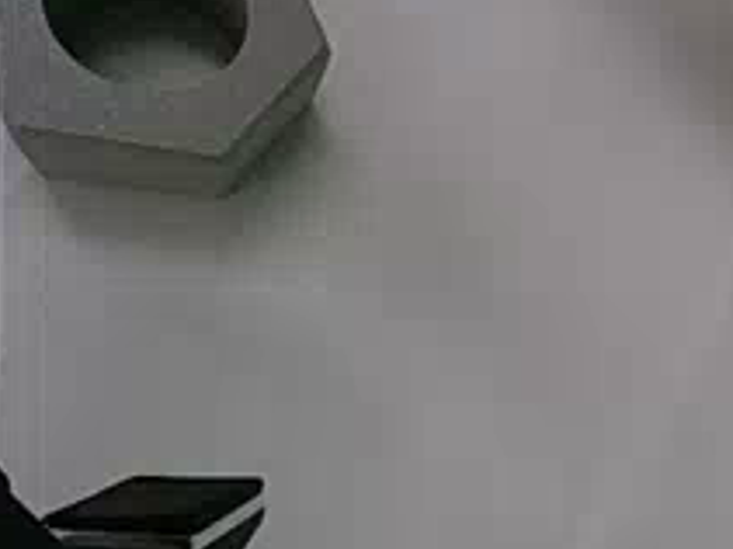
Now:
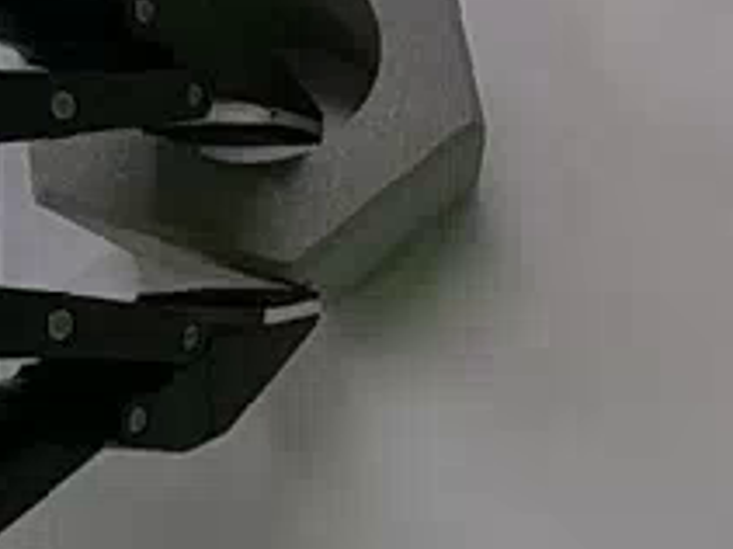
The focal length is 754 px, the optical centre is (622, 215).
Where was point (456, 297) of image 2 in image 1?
[306, 179]
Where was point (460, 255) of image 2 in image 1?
[306, 149]
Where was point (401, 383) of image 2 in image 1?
[270, 241]
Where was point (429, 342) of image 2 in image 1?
[288, 211]
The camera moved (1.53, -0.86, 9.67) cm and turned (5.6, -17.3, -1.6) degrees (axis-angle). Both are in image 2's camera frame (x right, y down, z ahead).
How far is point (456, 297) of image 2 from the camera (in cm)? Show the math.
In image 1: (306, 179)
Lens distortion: small
Corrected for the turn = (306, 179) rotated by (-5.6, 17.3, 1.6) degrees = (550, 248)
Parallax in x = 550 - 456 = 94 px
Pixels from centre = 550 - 622 = -72 px
Depth = (focal length * move right - pixels from centre * move ahead) / parallax = (754 * 1.53 - (-72) * 9.67) / 94 = (1153.62 - (-696.24)) / 94 = 1849.86 / 94 = 19.7 cm
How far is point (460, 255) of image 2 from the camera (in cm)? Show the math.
In image 1: (306, 149)
Lens distortion: small
Corrected for the turn = (306, 149) rotated by (-5.6, 17.3, 1.6) degrees = (552, 220)
Parallax in x = 552 - 460 = 92 px
Pixels from centre = 552 - 622 = -70 px
Depth = (focal length * move right - pixels from centre * move ahead) / parallax = (754 * 1.53 - (-70) * 9.67) / 92 = (1153.62 - (-676.9)) / 92 = 1830.52 / 92 = 19.9 cm
